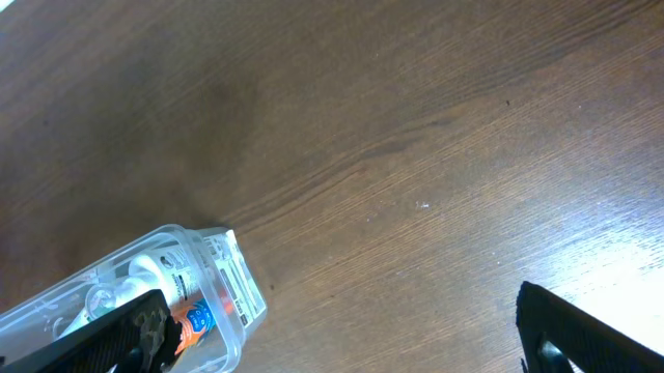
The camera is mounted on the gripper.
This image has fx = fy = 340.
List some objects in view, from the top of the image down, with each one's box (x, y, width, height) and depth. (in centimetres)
1. clear plastic container: [0, 225, 267, 148]; 30.5 cm
2. white bottle: [129, 246, 73, 64]; 29.0 cm

